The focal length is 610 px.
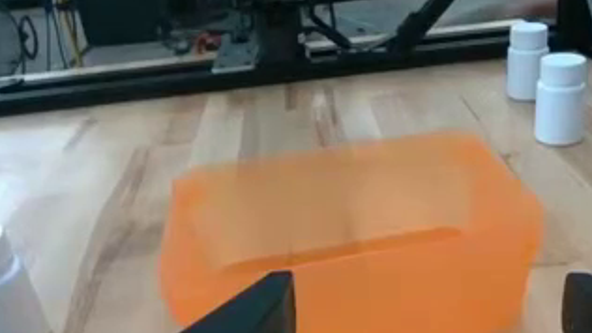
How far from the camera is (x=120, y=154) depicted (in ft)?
2.025

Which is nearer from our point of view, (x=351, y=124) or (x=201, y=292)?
(x=201, y=292)

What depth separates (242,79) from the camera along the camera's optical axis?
0.766 meters

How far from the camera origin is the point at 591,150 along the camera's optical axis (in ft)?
1.608

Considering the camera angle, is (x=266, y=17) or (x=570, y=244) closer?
(x=570, y=244)

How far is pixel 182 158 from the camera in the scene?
1.931 feet

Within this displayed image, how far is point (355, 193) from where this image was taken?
0.406m

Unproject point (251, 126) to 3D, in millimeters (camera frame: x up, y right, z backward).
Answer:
(41, -43, -645)

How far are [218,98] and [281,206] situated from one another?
1.171 ft

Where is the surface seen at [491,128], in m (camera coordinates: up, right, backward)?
(0.037, 0.187, -0.562)

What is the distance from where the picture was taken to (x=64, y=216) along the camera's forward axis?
20.06 inches

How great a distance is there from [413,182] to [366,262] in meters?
0.119

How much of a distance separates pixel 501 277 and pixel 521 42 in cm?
35.4

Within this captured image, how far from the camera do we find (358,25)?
84.5 cm

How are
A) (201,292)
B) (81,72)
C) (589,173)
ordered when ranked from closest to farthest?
(201,292) → (589,173) → (81,72)

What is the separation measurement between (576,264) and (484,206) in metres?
0.069

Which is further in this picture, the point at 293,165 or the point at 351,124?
the point at 351,124

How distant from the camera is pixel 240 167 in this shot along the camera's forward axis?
0.385 m

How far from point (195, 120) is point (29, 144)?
171 mm

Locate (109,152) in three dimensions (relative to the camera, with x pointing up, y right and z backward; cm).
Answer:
(1.3, -18.0, -62.6)

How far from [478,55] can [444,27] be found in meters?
0.085

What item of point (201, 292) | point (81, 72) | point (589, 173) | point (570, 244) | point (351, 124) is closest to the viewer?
point (201, 292)

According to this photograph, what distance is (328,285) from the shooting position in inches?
11.59
